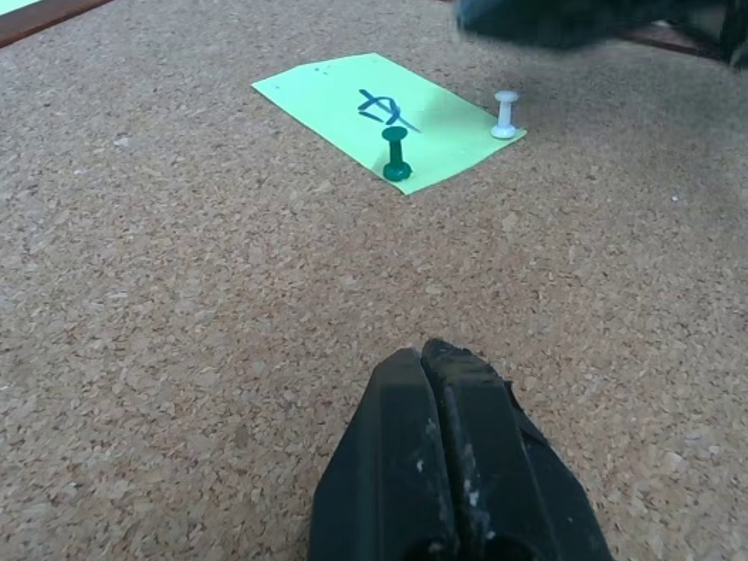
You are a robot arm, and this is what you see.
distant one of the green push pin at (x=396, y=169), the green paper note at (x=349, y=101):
The green paper note.
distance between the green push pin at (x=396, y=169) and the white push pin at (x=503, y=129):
4.1cm.
